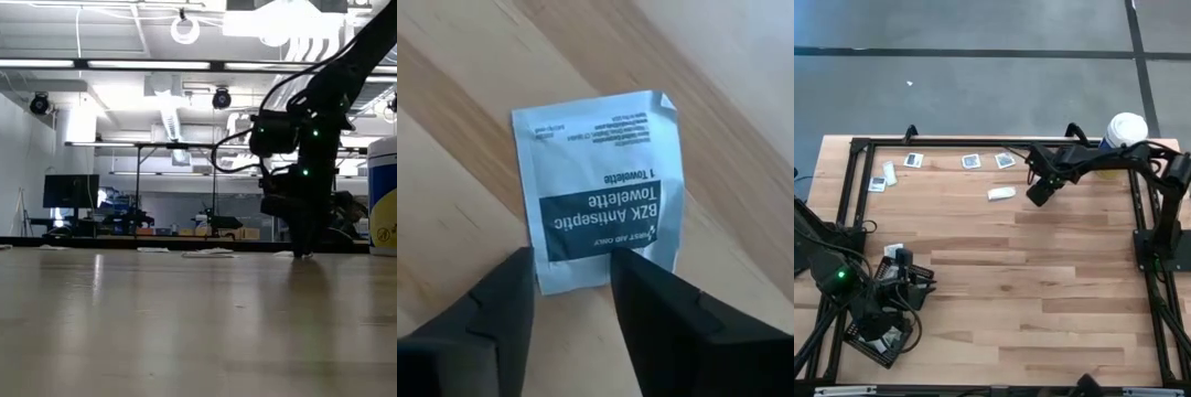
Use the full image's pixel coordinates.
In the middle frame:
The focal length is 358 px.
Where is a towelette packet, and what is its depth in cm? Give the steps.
Location: (602, 186)
Edges: (524, 203), (684, 178)
Size in the image = √((684 - 524)² + (203 - 178)²) = 162 px
Actual size ≈ 4.3 cm
Distance from the camera = focal length × actual size / size in the image = 358 × 4.3 / 162 = 9.5 cm
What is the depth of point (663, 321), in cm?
7.0
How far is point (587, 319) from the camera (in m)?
0.096
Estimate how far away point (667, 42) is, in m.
0.090
